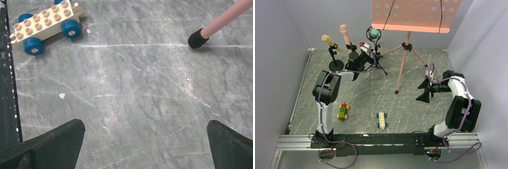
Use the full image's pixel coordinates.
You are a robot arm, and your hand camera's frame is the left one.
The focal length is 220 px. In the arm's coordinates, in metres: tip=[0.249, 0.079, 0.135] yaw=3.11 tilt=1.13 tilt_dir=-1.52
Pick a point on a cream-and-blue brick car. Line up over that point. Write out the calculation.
Cream-and-blue brick car: at (47, 23)
Spot straight below the gripper: (166, 138)
Error right in the image ≈ -0.165 m
Error up in the image ≈ 0.164 m
Image right, in the arm's axes = (cos(yaw), sin(yaw)) = (cos(3.11), sin(3.11)) = (-1.000, 0.032)
Image up, in the arm's axes = (-sin(yaw), cos(yaw)) = (-0.032, -1.000)
Move = error right · image right + error up · image up = -0.165 · (-1.000, 0.032) + 0.164 · (-0.032, -1.000) = (0.160, -0.169) m
Target = tip + move = (0.249, 0.079) + (0.160, -0.169) = (0.409, -0.090) m
Distance to move = √(0.160² + (-0.169)²) = 0.233 m
Lined up before moving (within 0.02 m)? 0.233 ≥ 0.02, so no
